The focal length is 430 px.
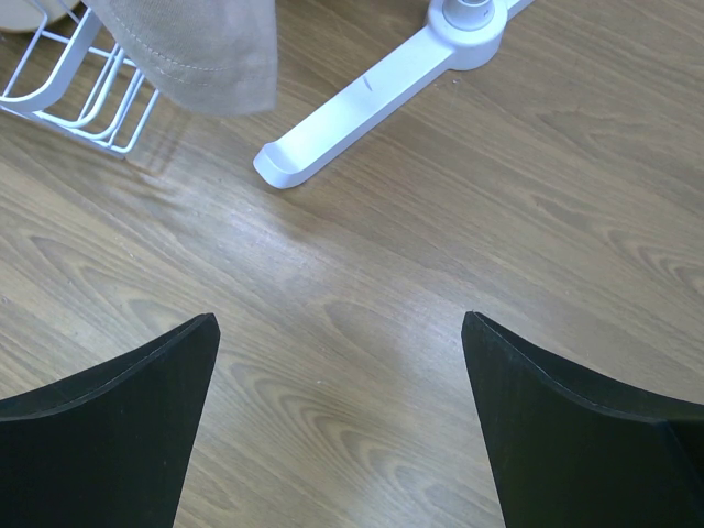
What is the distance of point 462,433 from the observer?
0.284 meters

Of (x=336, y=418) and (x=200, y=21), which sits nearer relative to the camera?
(x=200, y=21)

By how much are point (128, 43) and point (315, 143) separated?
0.152 metres

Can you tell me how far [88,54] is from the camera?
0.333m

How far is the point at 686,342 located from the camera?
0.290m

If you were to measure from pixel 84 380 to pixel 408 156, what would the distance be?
0.873ft

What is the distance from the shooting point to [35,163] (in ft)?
1.053

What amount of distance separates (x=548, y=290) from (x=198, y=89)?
0.819ft

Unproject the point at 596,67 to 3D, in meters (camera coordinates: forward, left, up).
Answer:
(0.323, -0.183, 0.150)

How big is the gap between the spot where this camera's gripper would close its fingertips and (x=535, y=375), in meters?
0.074

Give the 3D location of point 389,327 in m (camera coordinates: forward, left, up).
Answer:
(0.296, -0.024, -0.042)

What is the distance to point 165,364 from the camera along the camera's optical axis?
109 millimetres

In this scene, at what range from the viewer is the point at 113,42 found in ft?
1.097

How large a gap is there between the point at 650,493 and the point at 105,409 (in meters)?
0.092

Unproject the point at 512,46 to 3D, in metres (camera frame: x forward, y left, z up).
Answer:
(0.327, -0.120, 0.168)

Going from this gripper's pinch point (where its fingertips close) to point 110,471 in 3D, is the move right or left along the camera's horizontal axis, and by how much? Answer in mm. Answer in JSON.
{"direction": "left", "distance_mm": 42}

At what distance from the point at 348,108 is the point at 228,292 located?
0.503 feet

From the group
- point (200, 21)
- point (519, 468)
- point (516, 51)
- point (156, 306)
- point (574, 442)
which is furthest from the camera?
point (516, 51)

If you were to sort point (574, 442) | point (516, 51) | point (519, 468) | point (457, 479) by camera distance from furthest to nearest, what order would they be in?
point (516, 51) > point (457, 479) > point (519, 468) > point (574, 442)

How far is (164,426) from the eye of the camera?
0.108 meters

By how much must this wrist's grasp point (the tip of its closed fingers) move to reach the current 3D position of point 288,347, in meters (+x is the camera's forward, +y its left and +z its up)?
(0.146, 0.039, -0.035)

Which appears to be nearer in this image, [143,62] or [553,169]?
[143,62]

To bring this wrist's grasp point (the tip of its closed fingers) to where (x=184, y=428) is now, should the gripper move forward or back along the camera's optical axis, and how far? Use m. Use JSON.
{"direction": "back", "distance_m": 0.030}

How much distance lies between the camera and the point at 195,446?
11.26 inches

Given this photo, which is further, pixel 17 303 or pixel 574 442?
pixel 17 303

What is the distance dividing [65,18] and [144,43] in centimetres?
27.1

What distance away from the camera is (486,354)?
0.122 m
